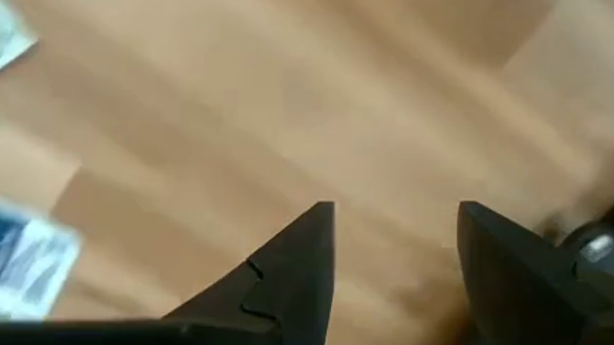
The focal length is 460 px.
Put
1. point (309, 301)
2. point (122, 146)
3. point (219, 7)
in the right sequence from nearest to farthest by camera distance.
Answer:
1. point (309, 301)
2. point (219, 7)
3. point (122, 146)

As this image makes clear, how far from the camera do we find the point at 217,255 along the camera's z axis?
208mm

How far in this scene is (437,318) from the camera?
0.731 ft

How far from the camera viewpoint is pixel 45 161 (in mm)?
190

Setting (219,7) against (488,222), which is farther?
(219,7)

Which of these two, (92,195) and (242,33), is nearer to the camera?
(242,33)

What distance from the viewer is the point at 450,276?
0.699 ft

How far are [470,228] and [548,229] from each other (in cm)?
13.6

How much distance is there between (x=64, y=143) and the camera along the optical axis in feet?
0.613

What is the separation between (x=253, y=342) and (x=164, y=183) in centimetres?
15.2

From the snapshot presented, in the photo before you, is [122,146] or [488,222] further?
[122,146]

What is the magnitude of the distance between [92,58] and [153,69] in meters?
0.021

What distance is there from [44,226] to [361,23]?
0.500 feet

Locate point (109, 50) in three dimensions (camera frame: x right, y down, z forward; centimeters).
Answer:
(-7.1, -4.5, 17.2)

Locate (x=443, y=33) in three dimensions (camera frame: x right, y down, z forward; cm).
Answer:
(5.3, -5.4, 16.9)

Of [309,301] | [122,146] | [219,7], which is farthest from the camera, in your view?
[122,146]

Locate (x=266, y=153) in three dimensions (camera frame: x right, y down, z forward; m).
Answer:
(-0.016, -0.008, 0.188)

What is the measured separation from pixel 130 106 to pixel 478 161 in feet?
0.466

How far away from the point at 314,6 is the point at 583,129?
0.411 feet

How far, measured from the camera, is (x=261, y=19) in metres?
0.167

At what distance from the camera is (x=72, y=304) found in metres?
0.217

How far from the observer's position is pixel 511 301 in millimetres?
75

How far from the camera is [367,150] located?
18.8cm
